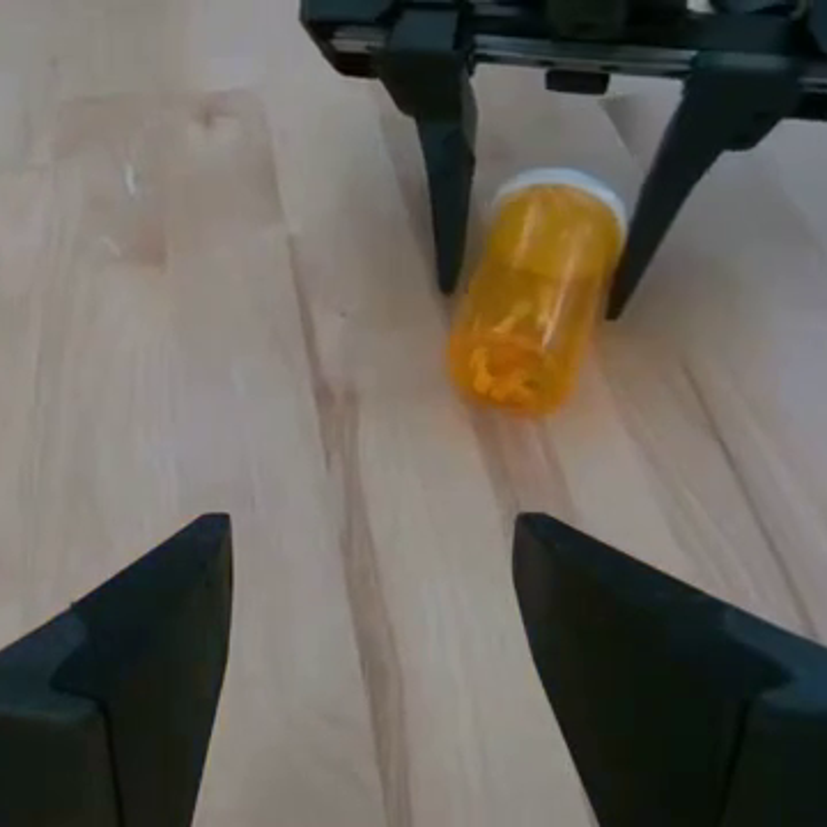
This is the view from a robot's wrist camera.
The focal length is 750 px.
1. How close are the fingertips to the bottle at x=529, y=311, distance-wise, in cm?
12.8 cm
